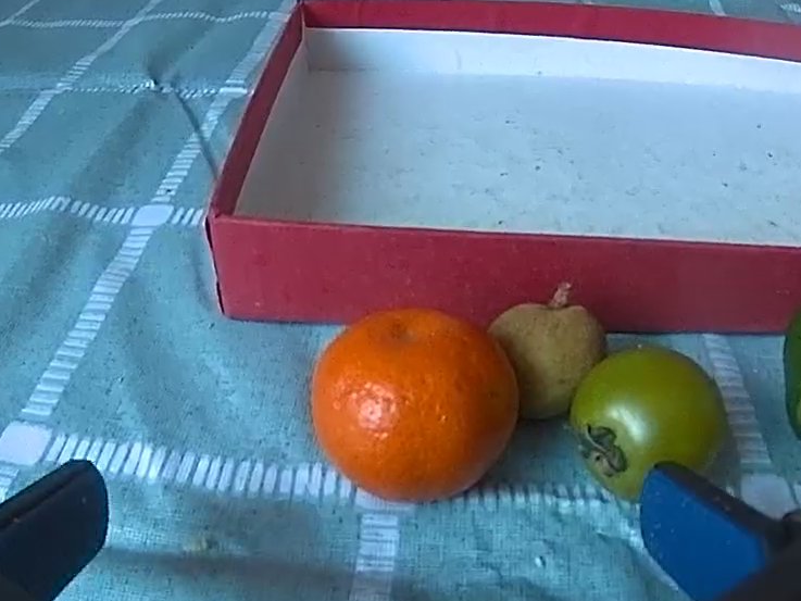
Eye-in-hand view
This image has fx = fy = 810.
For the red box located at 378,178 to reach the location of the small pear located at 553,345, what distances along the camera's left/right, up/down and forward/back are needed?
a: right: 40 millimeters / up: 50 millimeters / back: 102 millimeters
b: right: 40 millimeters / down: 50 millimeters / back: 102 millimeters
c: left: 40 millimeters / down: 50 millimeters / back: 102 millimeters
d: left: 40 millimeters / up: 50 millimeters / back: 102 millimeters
b: right: 40 millimeters / down: 50 millimeters / back: 102 millimeters
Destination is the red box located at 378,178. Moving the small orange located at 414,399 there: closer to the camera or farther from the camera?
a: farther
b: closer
a: farther
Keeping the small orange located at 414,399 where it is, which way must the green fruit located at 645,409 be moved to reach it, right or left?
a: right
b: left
b: left
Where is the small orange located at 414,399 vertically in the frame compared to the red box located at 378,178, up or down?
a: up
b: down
b: down
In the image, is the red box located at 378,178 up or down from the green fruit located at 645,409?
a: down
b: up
b: up
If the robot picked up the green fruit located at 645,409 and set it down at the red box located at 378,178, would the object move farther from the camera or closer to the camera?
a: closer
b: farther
b: farther
